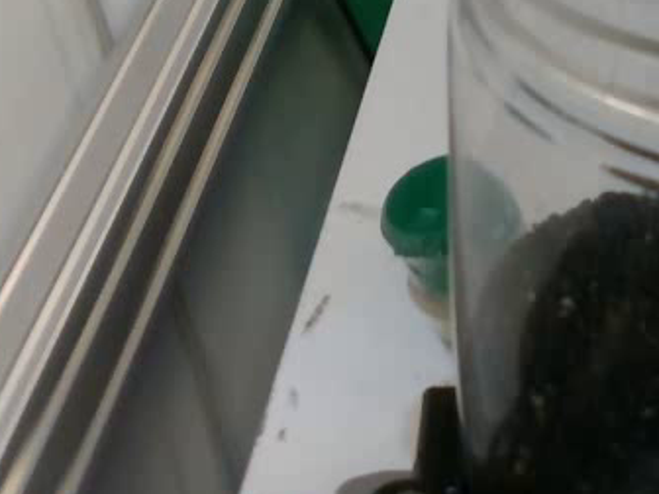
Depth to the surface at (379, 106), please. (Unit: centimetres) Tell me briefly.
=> Maybe 53.6 centimetres.
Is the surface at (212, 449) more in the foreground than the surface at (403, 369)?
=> no
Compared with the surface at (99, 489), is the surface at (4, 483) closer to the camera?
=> yes
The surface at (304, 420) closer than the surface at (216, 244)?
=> yes
